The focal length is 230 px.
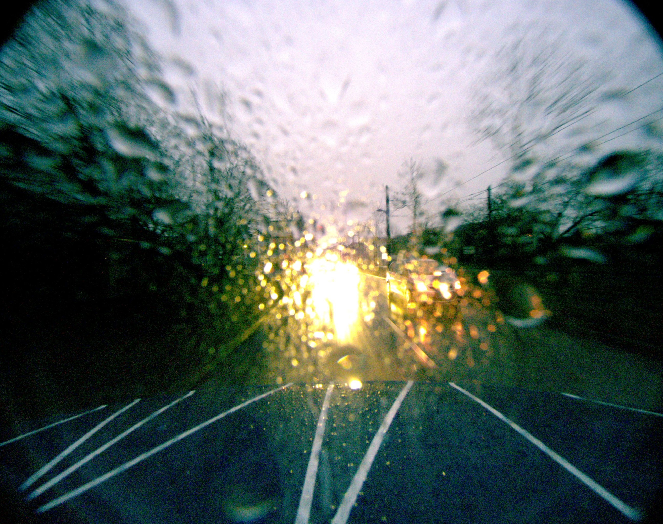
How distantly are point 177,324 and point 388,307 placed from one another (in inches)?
251

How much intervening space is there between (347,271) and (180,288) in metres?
27.1

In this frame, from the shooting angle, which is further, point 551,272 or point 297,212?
point 297,212

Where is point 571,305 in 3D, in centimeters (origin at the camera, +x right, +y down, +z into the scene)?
(757, 129, 738)

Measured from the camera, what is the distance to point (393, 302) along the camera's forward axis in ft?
28.6

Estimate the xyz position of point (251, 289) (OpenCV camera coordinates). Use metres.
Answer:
(-4.39, 1.34, 12.56)

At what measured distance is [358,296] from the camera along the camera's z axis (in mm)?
11167

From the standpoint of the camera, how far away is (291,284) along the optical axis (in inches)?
609

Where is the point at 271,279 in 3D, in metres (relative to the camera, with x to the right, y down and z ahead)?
(-5.81, 1.34, 21.84)

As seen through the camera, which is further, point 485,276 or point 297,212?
point 297,212

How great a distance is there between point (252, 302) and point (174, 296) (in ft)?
7.98

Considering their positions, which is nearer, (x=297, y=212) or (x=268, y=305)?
(x=268, y=305)

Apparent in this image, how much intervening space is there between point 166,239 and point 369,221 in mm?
19205

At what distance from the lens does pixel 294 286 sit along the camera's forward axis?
1431cm

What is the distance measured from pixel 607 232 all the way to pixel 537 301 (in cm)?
2946

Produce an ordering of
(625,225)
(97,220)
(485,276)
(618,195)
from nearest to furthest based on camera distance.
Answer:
(97,220)
(485,276)
(625,225)
(618,195)

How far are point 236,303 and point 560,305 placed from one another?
10727 millimetres

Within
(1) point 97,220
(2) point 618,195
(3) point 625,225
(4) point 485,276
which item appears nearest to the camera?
(1) point 97,220

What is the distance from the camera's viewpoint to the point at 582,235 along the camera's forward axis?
2821 cm

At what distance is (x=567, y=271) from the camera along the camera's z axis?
22727mm

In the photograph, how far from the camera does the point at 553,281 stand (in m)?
14.6

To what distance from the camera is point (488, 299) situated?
8280 mm

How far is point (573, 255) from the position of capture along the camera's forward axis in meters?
25.7
